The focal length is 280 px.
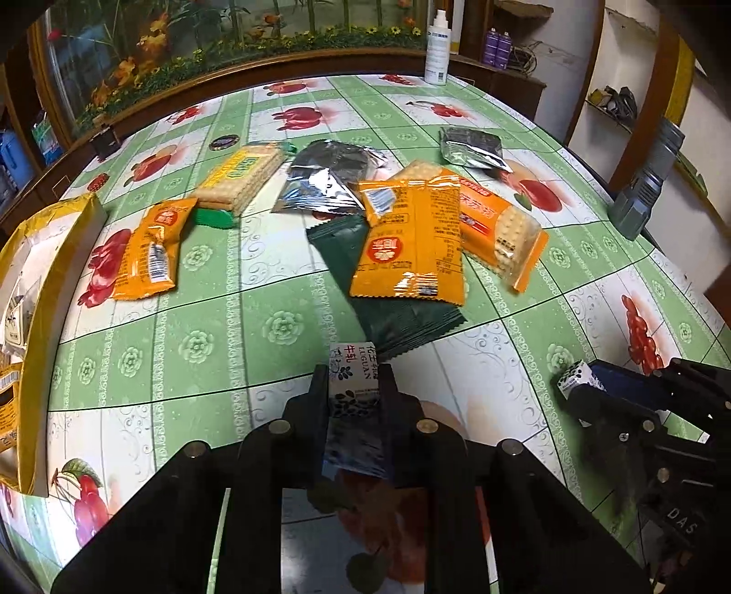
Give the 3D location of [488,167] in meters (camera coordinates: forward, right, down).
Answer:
(0.219, 0.126, -0.123)

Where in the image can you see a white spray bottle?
(437, 46)

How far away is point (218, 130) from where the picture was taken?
0.983 ft

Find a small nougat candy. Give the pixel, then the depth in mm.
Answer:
(351,361), 114 mm

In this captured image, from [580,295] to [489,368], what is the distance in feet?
0.336

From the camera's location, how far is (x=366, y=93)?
359 mm

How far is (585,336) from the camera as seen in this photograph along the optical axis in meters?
0.135

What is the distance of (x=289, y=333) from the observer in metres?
0.142

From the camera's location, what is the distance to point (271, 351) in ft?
0.450

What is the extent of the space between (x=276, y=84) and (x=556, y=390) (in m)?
0.601

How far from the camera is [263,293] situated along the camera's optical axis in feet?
0.511

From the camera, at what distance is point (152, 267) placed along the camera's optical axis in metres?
0.149

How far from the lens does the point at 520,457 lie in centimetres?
6.0

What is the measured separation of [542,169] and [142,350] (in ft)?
1.344

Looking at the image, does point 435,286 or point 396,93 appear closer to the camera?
point 435,286

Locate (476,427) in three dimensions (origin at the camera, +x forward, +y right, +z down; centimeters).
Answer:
(11.4, 5.9, 6.0)

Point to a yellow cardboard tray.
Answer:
(68,256)

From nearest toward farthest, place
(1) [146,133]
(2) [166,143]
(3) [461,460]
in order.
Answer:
(3) [461,460], (2) [166,143], (1) [146,133]

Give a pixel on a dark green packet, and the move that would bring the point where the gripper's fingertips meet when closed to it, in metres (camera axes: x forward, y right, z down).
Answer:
[398,315], offset (0.006, 0.023, -0.027)

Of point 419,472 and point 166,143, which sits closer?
point 419,472

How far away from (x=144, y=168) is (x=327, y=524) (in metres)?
0.415
